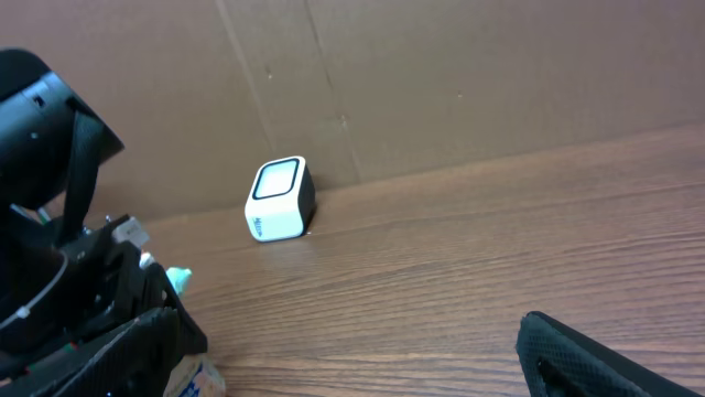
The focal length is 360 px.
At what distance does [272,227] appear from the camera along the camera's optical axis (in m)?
0.54

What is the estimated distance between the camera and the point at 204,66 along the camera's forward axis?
62.0 centimetres

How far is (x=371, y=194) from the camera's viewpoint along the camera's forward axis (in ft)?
1.98

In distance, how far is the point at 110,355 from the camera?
7.0cm

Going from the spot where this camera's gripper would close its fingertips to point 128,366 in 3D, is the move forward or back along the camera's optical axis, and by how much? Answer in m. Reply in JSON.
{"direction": "back", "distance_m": 0.019}

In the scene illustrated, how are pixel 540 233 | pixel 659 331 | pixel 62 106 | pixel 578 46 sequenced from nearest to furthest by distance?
pixel 62 106, pixel 659 331, pixel 540 233, pixel 578 46

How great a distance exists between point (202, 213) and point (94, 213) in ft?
1.01

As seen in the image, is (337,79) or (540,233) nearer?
(540,233)

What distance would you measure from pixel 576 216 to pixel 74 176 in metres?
0.46

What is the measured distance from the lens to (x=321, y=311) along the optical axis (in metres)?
0.38

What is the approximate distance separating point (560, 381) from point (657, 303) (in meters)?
0.28

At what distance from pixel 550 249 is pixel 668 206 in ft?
0.45

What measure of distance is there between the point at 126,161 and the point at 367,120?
1.744 feet

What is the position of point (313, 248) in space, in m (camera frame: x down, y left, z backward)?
(0.072, 0.050, -0.501)

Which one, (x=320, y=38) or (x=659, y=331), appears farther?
(x=320, y=38)

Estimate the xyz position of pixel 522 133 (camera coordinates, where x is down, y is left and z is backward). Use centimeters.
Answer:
(-9.9, -27.3, -56.0)

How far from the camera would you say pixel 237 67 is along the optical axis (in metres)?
0.61

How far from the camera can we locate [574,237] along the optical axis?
0.37 metres

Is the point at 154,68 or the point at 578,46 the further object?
the point at 154,68

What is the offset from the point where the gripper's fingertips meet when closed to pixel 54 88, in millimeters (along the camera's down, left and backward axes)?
(-89, 148, -83)

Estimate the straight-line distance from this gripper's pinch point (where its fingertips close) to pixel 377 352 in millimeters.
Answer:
244

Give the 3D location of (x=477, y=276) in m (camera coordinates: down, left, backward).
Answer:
(0.081, -0.130, -0.362)

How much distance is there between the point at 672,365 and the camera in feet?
0.78

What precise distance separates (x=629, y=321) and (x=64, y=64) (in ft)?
3.07

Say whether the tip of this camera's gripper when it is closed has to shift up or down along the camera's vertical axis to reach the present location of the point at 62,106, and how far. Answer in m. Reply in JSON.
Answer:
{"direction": "up", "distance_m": 0.080}

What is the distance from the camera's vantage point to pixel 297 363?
328 millimetres

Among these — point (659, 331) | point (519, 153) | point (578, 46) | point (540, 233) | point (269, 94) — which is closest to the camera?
point (659, 331)
